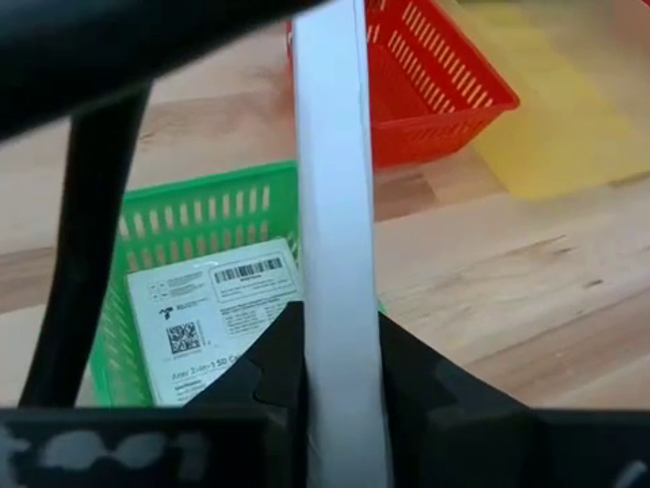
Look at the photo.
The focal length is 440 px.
At what distance from the camera does the spot at (573, 252) appear? Measure in millimeters.
Answer:
323
What's the as-the-crow-flies distance from the spot at (317, 302) to the spot at (271, 400)? Measure in millimeters.
Answer:
21
What's the distance from my viewpoint to the spot at (429, 58)? Measure in millimeters.
Answer:
339
how far is the spot at (429, 58) from the spot at (573, 252) in real life
Measure in millimeters.
Answer:
177
Can you tell how far the spot at (547, 145) is from the camera? Measure in millimeters.
Answer:
281
distance from camera to the spot at (551, 143)? Measure in millimeters.
Answer:
278
Tell me the distance from the viewpoint to the spot at (317, 302). Measure in millimeters.
Answer:
77
Report the depth value at the spot at (558, 52). Measure in millimeters.
Answer:
442
